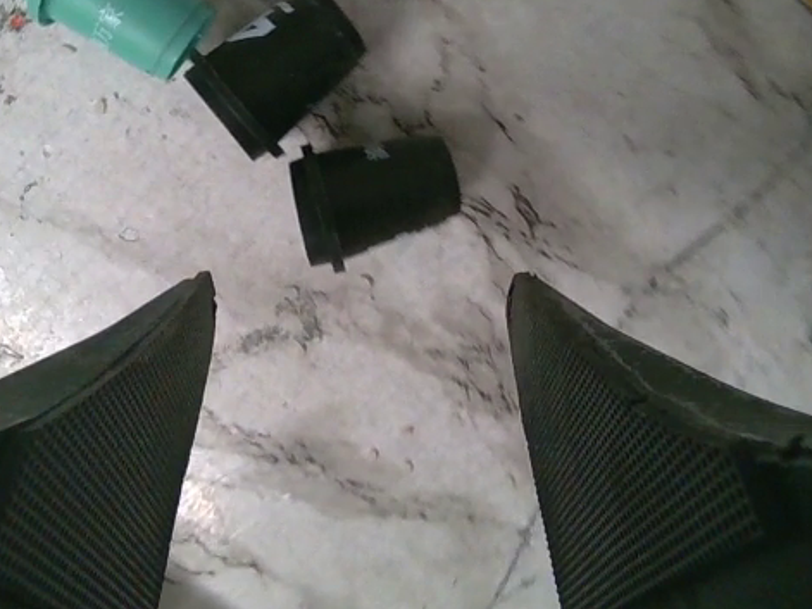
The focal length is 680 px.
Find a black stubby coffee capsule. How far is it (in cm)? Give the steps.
Pixel: (376, 194)
Edges: (299, 214), (456, 182)
Size in pixels = sqrt((456 - 299)^2 + (214 - 182)^2) = 160 px
Real size ≈ 4.2 cm
Depth = focal length * real size / size in pixels = 680 * 4.2 / 160 = 17.9 cm
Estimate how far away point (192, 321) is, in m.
0.130
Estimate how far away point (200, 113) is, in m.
0.203
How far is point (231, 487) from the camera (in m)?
0.227
